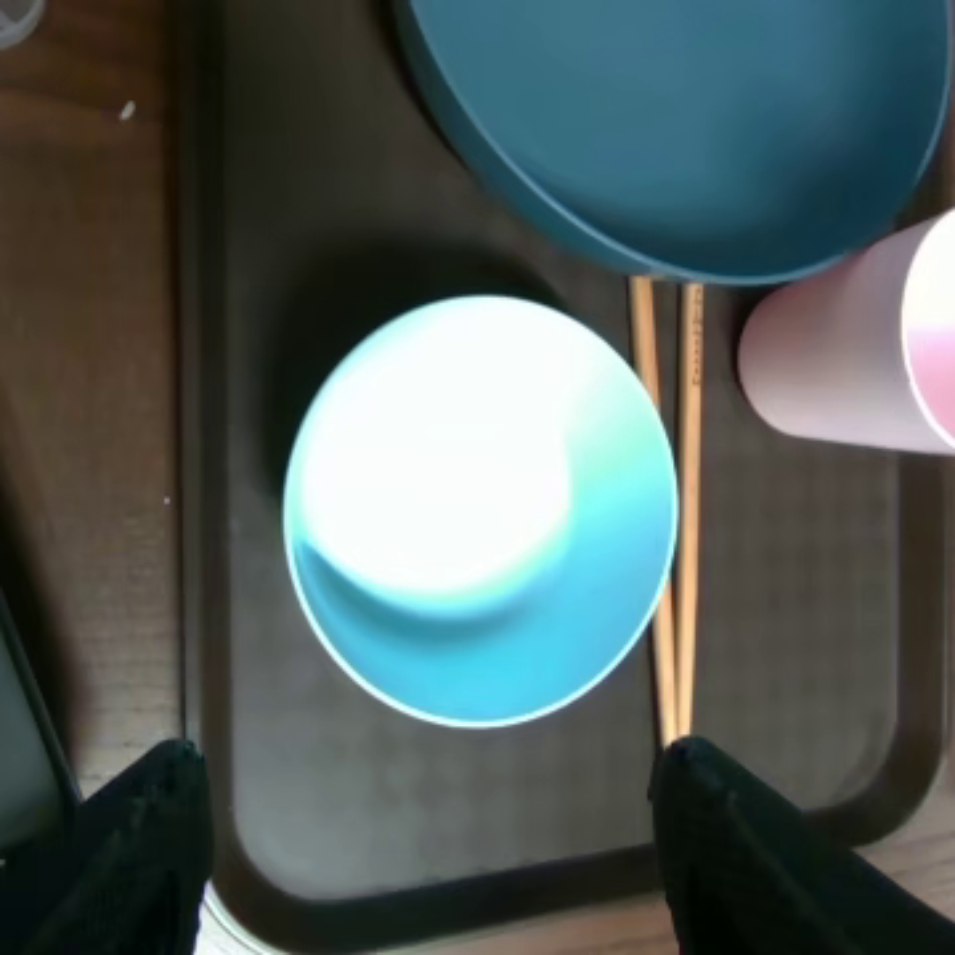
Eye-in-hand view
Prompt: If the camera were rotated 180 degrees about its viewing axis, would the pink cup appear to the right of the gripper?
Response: No

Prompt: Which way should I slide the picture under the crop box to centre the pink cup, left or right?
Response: Left

